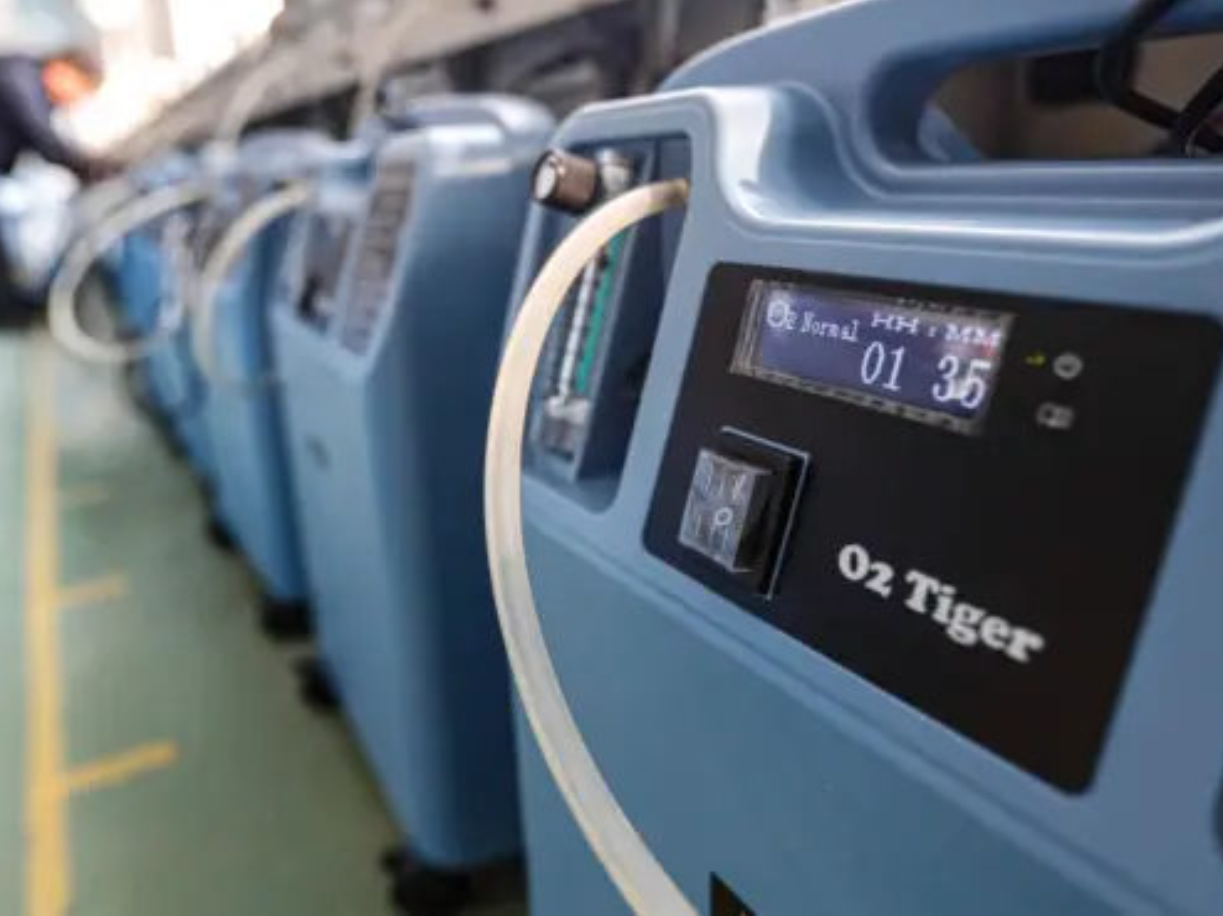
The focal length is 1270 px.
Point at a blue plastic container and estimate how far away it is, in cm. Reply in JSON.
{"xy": [414, 469], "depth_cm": 97.6}
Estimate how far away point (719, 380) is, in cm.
59.8
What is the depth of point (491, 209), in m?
0.963
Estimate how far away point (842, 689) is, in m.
0.532
